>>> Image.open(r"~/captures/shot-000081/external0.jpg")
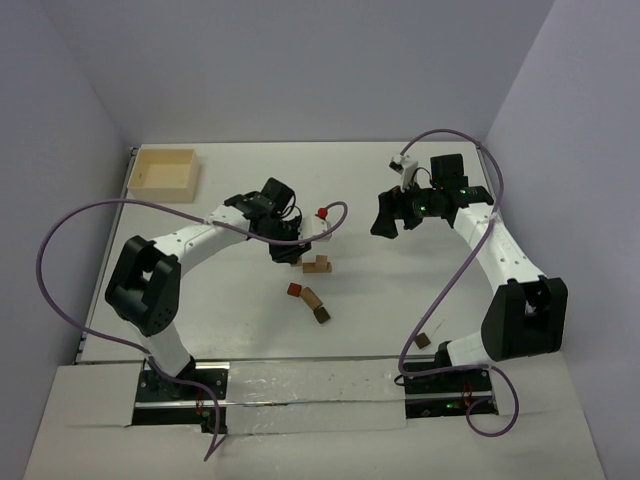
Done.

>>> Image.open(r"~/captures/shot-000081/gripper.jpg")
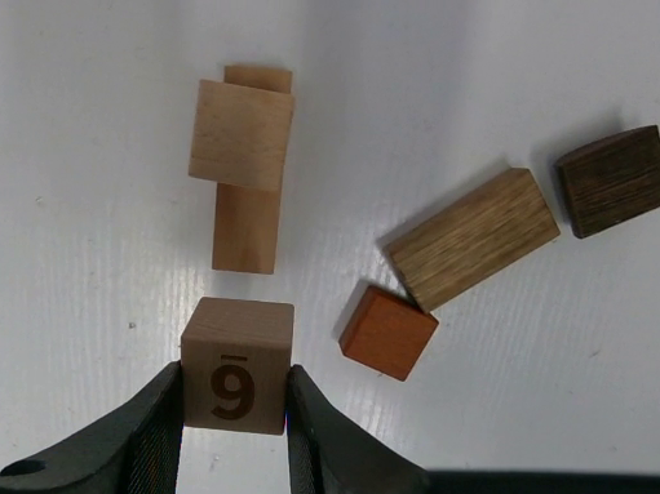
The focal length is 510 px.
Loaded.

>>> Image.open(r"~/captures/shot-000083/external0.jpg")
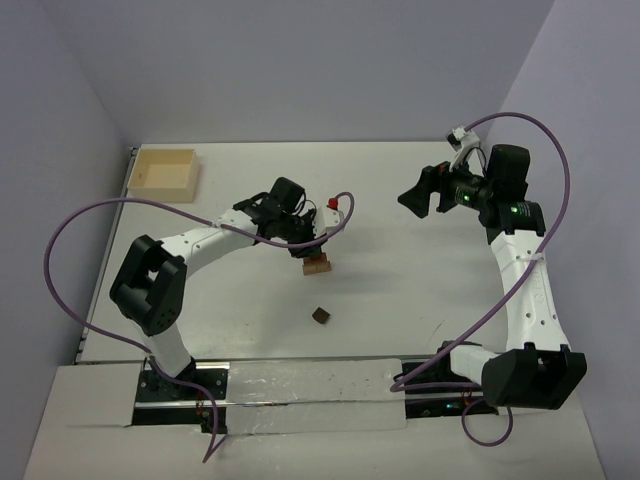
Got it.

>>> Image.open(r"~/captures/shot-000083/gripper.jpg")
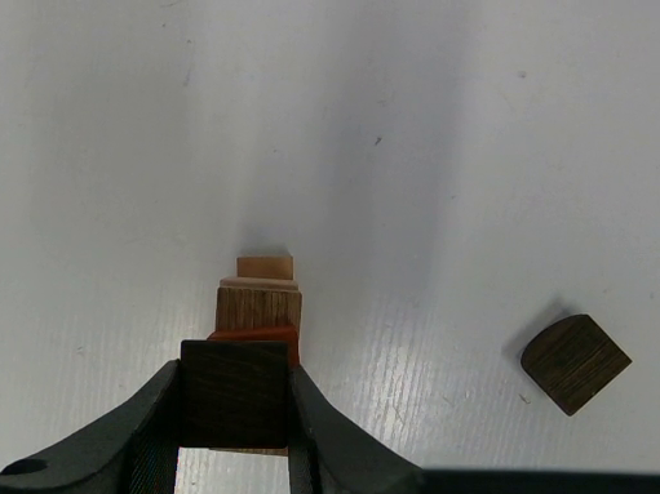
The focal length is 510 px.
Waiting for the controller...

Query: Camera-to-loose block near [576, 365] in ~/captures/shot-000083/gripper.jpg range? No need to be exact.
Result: It's about 21 centimetres away.
